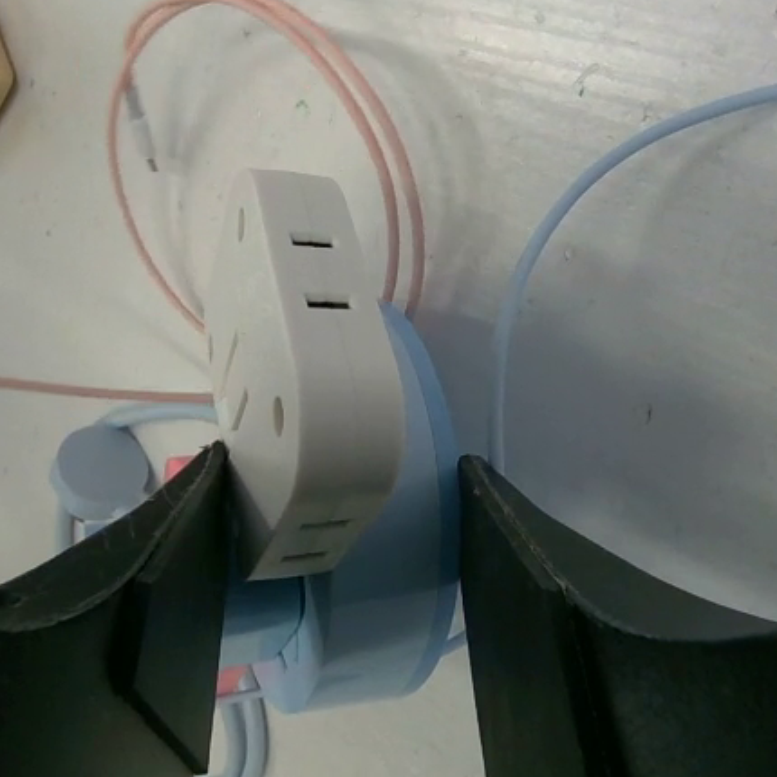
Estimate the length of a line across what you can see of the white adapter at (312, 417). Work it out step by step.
True span ≈ 6.6 cm
Opposite edges: (271, 172), (337, 562)
Span in the image = sqrt((337 - 271)^2 + (562 - 172)^2) = 396 px
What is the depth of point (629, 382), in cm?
16.6
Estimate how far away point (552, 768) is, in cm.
7.6
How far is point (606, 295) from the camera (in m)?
0.166
